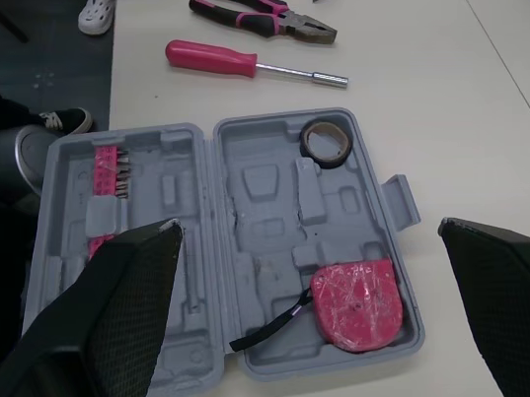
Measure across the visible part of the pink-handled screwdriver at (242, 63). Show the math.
Actual size: about 16.6 cm
Opposite edges: (166, 51), (347, 81)
Apparent size = sqrt((347 - 166)^2 + (81 - 51)^2) = 183 px
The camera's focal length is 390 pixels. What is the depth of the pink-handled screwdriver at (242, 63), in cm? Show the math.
Depth = focal length * actual size / apparent size = 390 * 16.6 / 183 = 35.4 cm
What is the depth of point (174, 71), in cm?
35.9
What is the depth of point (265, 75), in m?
0.36
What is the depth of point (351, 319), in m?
0.24
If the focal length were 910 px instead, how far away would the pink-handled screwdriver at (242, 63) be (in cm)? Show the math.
Depth = focal length * actual size / apparent size = 910 * 16.6 / 183 = 82.5 cm
